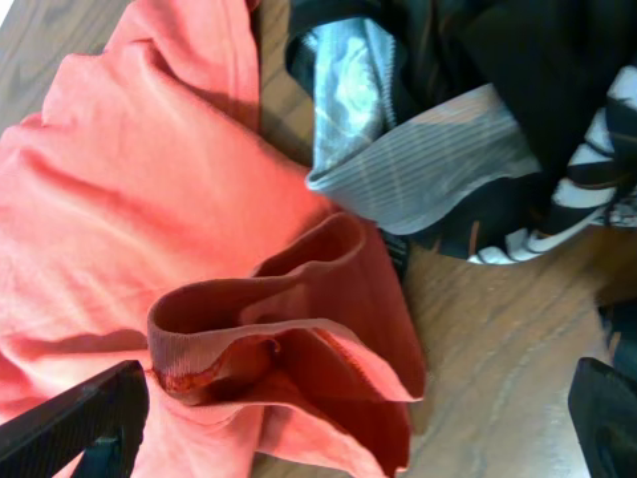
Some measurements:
Checking: how far is the spot at x=427, y=391 from my camera right now, in millimeters?
175 millimeters.
What's the distance to the spot at x=413, y=45 from the camera position, in millimeters?
About 162 millimeters.
What's the as-the-crow-flies distance from the spot at x=540, y=433 to the spot at x=427, y=391, in millimeters?
That's roughly 44 millimeters.
Which is nearer in depth, the spot at x=150, y=183 or the spot at x=540, y=433?
The spot at x=540, y=433 sits closer.
